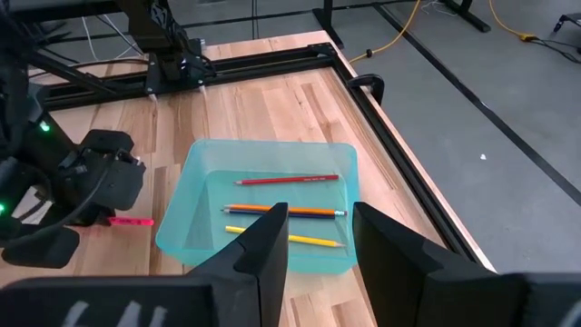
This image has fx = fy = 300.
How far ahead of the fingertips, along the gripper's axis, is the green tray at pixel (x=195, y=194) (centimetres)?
32.0 centimetres
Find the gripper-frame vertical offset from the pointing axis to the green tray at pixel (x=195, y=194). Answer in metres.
down 0.152 metres
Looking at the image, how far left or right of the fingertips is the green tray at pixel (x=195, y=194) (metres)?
left 0.170 metres
